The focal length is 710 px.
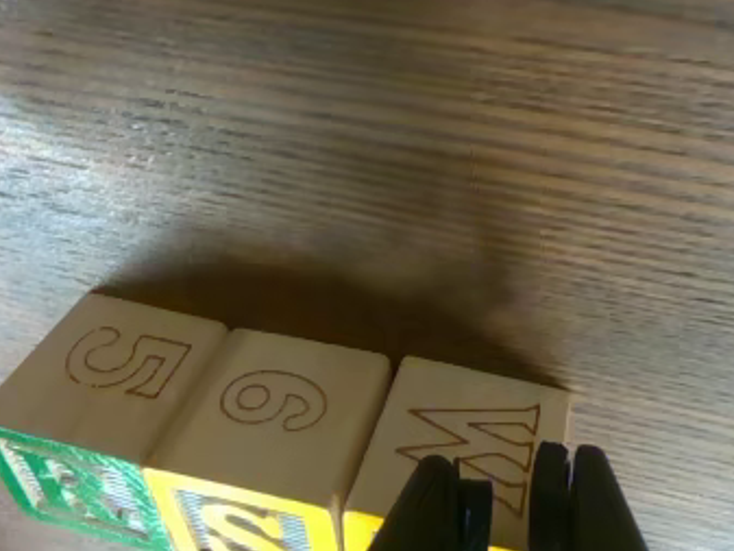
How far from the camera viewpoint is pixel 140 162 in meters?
0.12

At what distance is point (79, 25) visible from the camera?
10.2 cm

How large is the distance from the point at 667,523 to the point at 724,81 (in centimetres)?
9.2

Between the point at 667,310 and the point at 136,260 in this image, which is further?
the point at 136,260

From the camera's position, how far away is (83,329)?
0.14 metres

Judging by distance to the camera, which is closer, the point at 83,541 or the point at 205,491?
the point at 205,491

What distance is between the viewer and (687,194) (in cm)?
8.7

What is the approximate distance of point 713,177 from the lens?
8.4 centimetres

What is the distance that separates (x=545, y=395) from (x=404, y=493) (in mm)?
46

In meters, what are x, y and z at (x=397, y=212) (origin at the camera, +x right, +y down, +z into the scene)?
(0.005, -0.009, 0.105)

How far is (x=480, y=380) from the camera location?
0.391 ft

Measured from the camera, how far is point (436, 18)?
0.273 ft

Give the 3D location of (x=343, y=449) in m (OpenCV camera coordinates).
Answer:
(-0.003, 0.027, 0.112)

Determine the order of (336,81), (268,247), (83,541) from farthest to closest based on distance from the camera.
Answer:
(83,541) → (268,247) → (336,81)

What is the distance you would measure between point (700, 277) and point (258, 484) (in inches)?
2.80

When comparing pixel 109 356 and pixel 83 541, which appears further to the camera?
pixel 83 541

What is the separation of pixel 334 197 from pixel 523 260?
3.0 centimetres

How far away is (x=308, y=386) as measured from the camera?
12.1 cm

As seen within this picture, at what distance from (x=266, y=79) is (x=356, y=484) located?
6.0 cm

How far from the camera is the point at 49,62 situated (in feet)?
0.36

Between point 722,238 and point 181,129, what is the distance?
0.08 m

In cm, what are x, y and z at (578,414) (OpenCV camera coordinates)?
(3.7, 2.4, 12.1)

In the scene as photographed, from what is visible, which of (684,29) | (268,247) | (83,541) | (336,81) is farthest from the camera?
(83,541)
